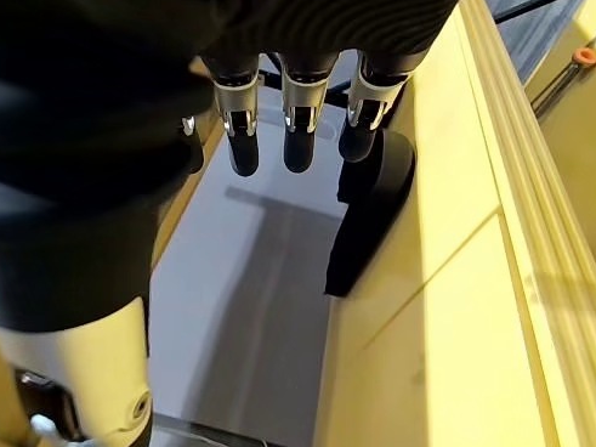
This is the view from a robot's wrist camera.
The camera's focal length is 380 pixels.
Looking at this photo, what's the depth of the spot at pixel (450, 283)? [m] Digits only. 0.297
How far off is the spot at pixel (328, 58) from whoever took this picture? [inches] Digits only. 4.7
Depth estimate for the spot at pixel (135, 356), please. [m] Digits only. 0.069
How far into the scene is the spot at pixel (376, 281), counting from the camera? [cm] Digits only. 46.5
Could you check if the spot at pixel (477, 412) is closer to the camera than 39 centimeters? Yes.
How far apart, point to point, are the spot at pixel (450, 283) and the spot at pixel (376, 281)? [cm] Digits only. 17.1
